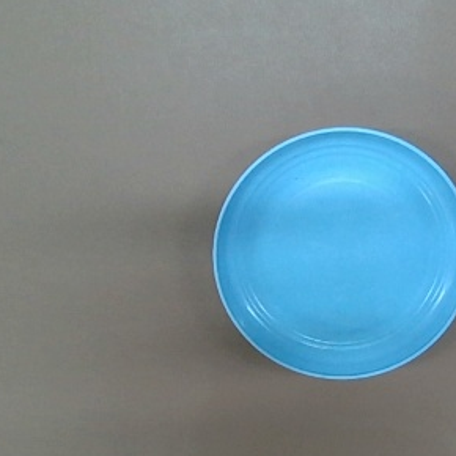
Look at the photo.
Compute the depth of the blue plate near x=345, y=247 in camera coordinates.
48.0cm
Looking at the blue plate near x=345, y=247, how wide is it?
19.6cm
